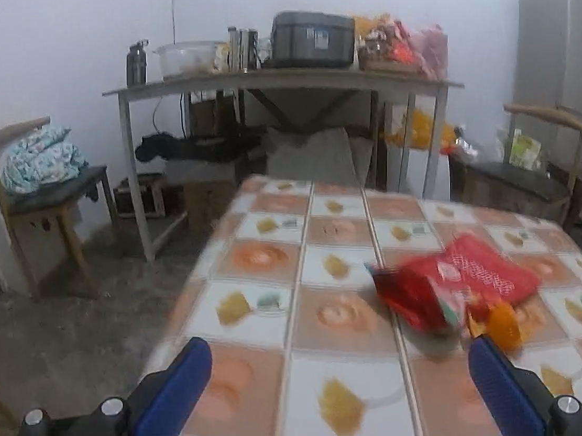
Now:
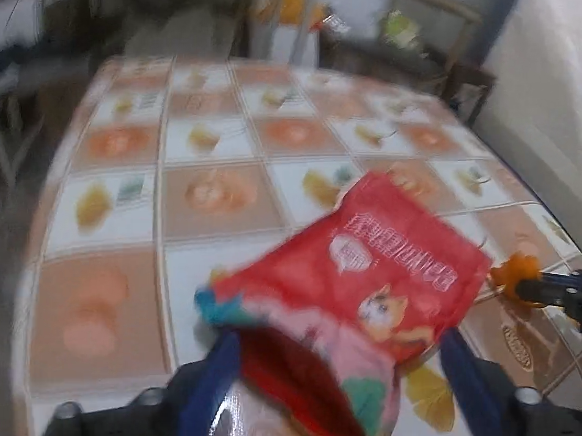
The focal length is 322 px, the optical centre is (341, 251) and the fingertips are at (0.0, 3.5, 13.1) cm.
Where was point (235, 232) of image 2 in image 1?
[356, 352]
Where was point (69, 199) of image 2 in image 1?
[212, 297]
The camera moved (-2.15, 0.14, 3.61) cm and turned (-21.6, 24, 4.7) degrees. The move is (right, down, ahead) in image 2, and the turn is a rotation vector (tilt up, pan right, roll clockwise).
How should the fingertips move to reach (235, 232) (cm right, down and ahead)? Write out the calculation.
Same point in image 1: (356, 352)
Lens distortion: too large to triangulate
Estimated depth ≈ 23.0 cm
Right of the camera ≈ -7.9 cm
Down from the camera ≈ -1.4 cm
Offset = (right, down, depth) - fingertips = (-7.9, -1.4, 23.0) - (0.0, 3.5, 13.1) = (-7.9, -4.9, 9.9) cm
Between the fingers? no
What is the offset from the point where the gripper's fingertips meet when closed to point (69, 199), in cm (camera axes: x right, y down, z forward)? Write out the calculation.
Same point in image 1: (212, 297)
Lens distortion: too large to triangulate
Estimated depth ≈ 19.3 cm
Right of the camera ≈ -22.6 cm
Down from the camera ≈ -4.3 cm
Offset = (right, down, depth) - fingertips = (-22.6, -4.3, 19.3) - (0.0, 3.5, 13.1) = (-22.6, -7.8, 6.2) cm
Between the fingers? no
